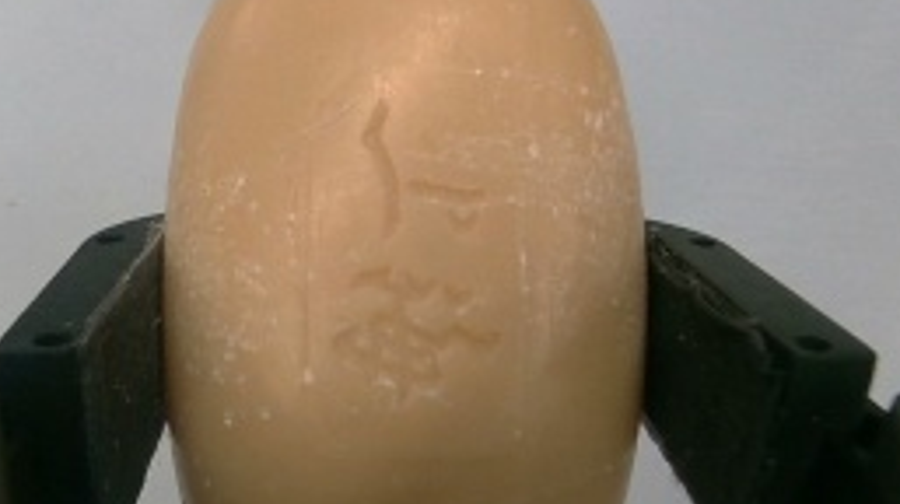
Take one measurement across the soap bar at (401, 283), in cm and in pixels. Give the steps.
Physical span ~ 5.8 cm
Edge pixels: (166, 283), (642, 283)
Span in pixels = 642 - 166 = 476 px
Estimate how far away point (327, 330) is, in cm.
8.1
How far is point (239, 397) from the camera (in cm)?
8.4
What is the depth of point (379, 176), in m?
0.082
